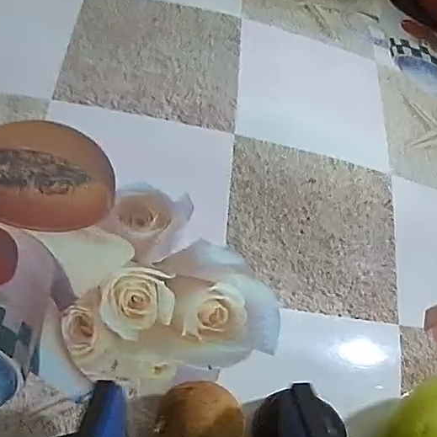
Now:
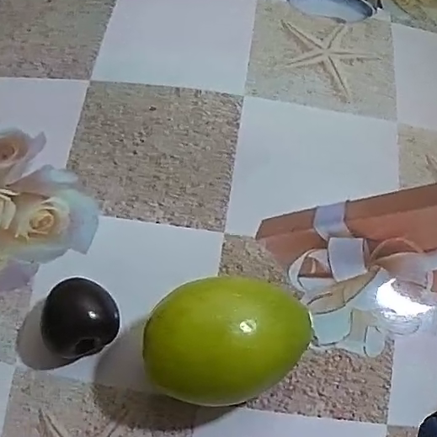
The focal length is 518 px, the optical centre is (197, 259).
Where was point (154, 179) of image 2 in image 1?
[326, 265]
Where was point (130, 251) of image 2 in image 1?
[319, 349]
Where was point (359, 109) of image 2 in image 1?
out of view
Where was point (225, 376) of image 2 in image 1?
out of view
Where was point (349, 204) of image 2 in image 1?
out of view
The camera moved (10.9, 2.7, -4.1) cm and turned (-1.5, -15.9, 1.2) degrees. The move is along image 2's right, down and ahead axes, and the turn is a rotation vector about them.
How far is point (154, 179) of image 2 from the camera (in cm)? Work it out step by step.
Same point in image 1: (326, 265)
Lens distortion: small
Without the rotation = (326, 265) rotated by (1.5, 15.9, -1.2) degrees = (495, 247)
Shift in x = 495 − 154 = 341 px
Pixels from centre = 495 − 197 = 298 px
Depth = (focal length × move right − pixels from centre × move ahead) / shift = (518 × 10.9 − 298 × (-4.1)) / 341 = (5646.2 − (-1221.8)) / 341 = 6868 / 341 = 20.1 cm
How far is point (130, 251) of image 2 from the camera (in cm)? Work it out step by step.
Same point in image 1: (319, 349)
Lens distortion: small
Without the rotation = (319, 349) rotated by (1.5, 15.9, -1.2) degrees = (487, 340)
Shift in x = 487 − 130 = 357 px
Pixels from centre = 487 − 197 = 290 px
Depth = (focal length × move right − pixels from centre × move ahead) / shift = (518 × 10.9 − 290 × (-4.1)) / 357 = (5646.2 − (-1189)) / 357 = 6835.2 / 357 = 19.1 cm
